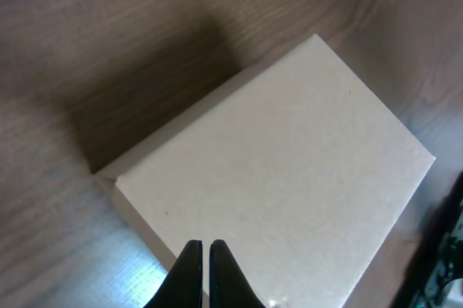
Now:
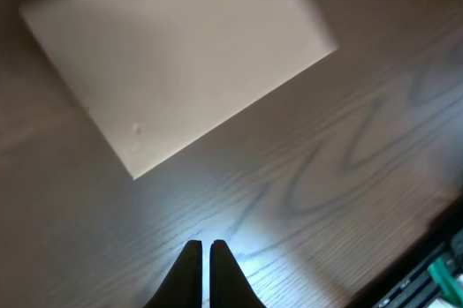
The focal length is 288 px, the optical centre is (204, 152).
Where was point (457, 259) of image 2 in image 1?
[428, 302]
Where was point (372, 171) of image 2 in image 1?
hidden
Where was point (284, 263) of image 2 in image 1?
out of view
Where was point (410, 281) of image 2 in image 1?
out of view
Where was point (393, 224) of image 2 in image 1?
[384, 280]
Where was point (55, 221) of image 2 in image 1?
out of view
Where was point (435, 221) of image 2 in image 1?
[409, 269]
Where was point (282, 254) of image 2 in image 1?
out of view
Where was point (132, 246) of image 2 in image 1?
out of view
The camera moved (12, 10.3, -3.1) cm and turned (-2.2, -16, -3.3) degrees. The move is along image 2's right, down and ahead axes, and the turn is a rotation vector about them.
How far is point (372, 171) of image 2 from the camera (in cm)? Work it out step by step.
In image 1: hidden, so can't triangulate
Depth by eye ≈ 37.2 cm
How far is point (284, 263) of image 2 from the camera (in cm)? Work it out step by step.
In image 1: out of view, so can't triangulate
Depth by eye ≈ 34.6 cm
